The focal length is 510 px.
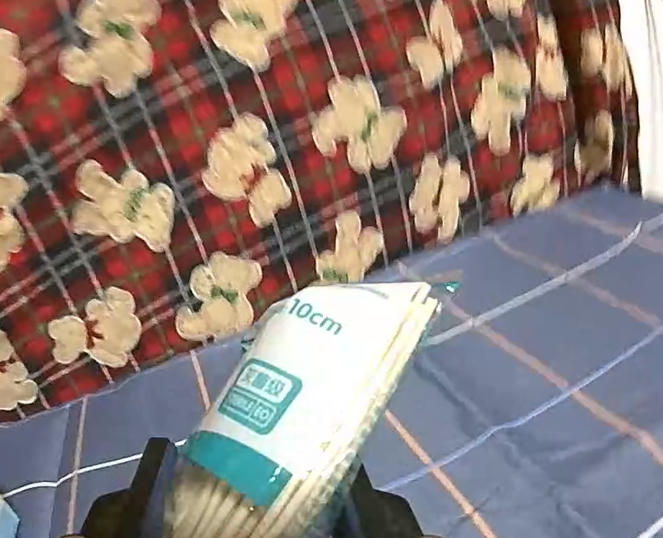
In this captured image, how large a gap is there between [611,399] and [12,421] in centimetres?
42.3

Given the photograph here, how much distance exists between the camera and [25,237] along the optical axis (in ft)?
0.982

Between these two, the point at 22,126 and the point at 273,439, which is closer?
the point at 273,439

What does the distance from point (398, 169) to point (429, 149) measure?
34 mm

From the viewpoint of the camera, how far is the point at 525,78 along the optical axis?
0.428 metres

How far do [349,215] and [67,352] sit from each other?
0.246 m

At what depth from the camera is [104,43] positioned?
11.26 inches

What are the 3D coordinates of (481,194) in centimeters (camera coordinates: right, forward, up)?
(13.8, 44.5, 6.9)

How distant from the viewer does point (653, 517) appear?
0.520 feet

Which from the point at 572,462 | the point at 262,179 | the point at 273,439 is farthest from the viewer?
the point at 262,179

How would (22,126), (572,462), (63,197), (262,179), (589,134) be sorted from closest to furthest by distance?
(572,462), (22,126), (63,197), (262,179), (589,134)

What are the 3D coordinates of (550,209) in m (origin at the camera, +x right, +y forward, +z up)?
(0.217, 0.465, 0.062)

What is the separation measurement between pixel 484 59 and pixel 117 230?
33.7 cm

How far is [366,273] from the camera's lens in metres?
0.426

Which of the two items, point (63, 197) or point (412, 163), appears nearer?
point (63, 197)

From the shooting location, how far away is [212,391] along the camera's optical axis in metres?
0.320

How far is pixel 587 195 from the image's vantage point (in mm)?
472

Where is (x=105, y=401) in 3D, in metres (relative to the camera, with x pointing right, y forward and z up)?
(-0.161, 0.328, -0.094)

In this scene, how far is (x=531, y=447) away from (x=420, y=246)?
0.797 ft

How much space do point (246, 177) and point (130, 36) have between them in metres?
0.132

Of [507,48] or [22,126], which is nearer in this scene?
[22,126]

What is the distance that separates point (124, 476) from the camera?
0.252 m

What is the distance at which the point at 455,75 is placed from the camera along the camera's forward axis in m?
0.399
